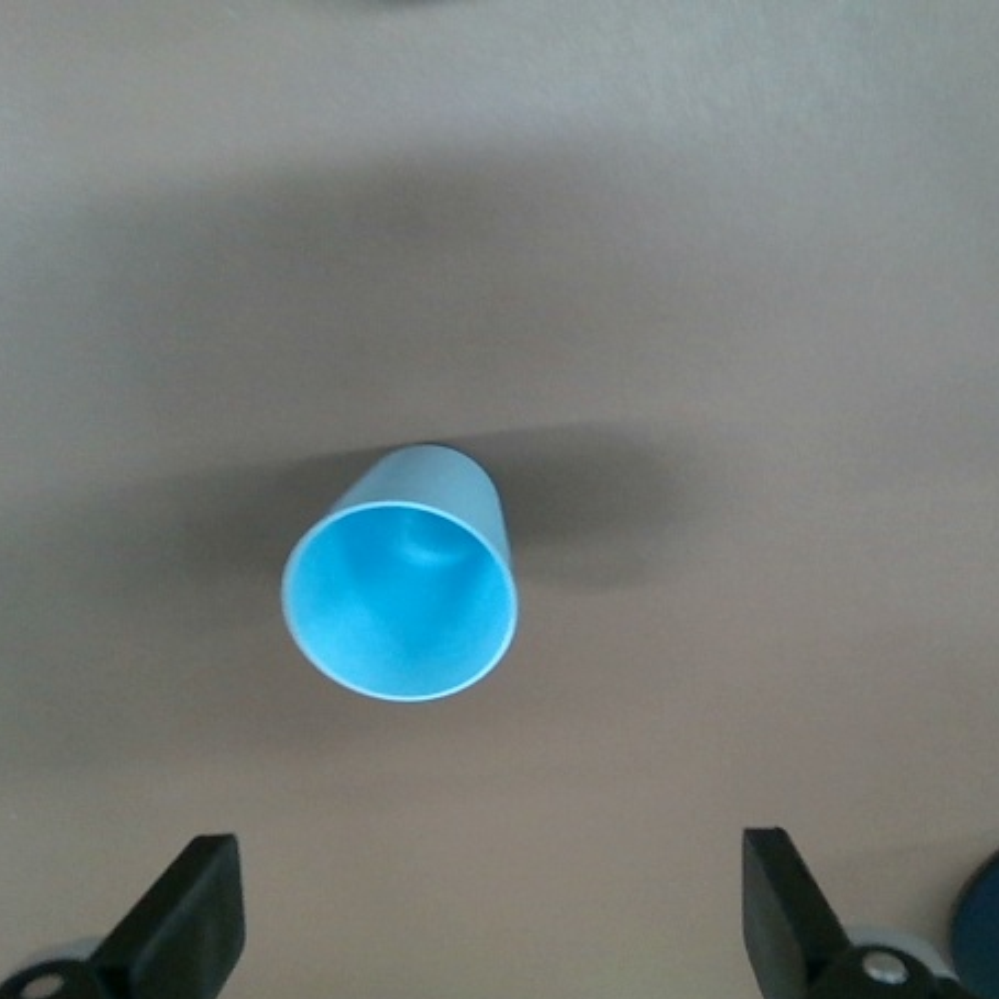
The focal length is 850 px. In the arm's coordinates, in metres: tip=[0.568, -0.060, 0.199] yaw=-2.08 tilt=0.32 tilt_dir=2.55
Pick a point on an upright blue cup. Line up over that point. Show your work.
Upright blue cup: at (401, 579)
Going straight down, the gripper lands at: (532, 468)
Gap right in the picture ≈ -0.053 m
Gap up in the picture ≈ -0.041 m
Picture right, in the arm's axes = (cos(yaw), sin(yaw)) = (cos(-2.08), sin(-2.08)) = (-0.487, -0.873)
Picture up, in the arm's axes = (-sin(yaw), cos(yaw)) = (0.873, -0.487)
Move = gap right · picture right + gap up · picture up = -0.053 · (-0.487, -0.873) + (-0.041) · (0.873, -0.487) = (-0.010, 0.066) m
New position = tip + move = (0.568, -0.060) + (-0.010, 0.066) = (0.558, 0.006) m
Length of the move = √((-0.010)² + 0.066²) = 0.067 m
Lined up to begin with (within 0.02 m)? 0.067 ≥ 0.02, so no
